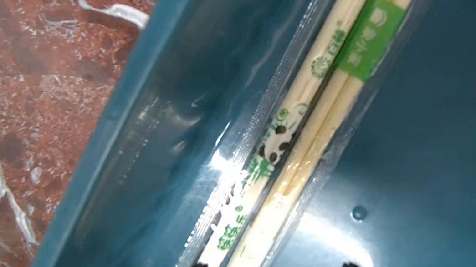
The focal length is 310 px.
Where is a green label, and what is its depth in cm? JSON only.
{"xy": [381, 17], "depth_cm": 10.5}
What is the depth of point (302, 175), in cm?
12.0
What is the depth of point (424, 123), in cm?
11.6
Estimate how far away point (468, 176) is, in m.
0.117
